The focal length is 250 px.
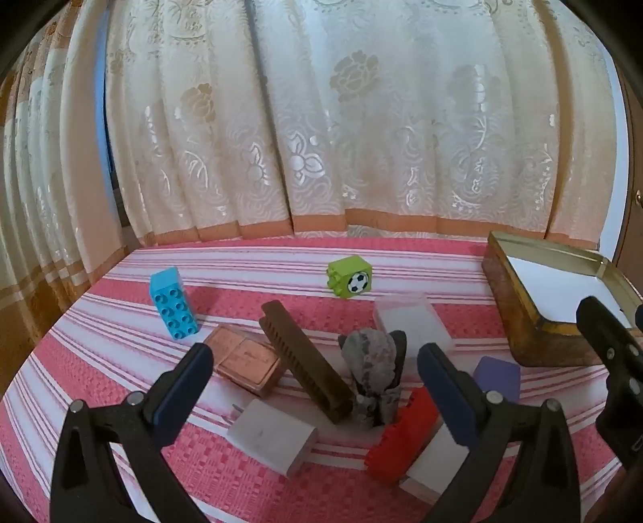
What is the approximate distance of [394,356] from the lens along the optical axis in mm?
140

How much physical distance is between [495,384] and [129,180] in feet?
2.119

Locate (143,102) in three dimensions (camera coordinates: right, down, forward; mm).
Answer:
(-314, -316, 283)

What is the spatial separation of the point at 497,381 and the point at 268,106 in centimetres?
41.4

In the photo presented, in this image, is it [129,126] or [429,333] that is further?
[129,126]

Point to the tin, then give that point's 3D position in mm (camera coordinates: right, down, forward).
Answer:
(519,318), at (187, 40, 164)

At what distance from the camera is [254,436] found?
0.399ft

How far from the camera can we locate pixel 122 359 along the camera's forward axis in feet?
0.640

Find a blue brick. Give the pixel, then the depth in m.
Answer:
(174, 303), 0.207 m

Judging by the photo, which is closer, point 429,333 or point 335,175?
point 429,333

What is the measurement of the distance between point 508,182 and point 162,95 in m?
0.612

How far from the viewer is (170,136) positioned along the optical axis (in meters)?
0.326

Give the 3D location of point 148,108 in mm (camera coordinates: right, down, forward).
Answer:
(-302, -301, 291)

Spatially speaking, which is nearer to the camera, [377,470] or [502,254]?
[377,470]

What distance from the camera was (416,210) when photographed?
0.359 meters

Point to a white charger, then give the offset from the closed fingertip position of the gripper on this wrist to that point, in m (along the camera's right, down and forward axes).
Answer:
(273, 441), offset (-0.024, 0.063, -0.012)

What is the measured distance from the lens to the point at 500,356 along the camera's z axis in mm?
168

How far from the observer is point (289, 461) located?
0.107 m

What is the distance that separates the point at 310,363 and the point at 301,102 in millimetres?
317

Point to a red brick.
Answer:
(406, 435)

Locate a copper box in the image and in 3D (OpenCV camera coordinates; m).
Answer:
(249,360), at (-0.050, 0.066, 0.178)

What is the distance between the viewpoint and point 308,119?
289 millimetres

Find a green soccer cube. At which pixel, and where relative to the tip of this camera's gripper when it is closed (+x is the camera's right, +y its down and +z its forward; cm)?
[350,278], offset (3.8, -3.1, 12.5)
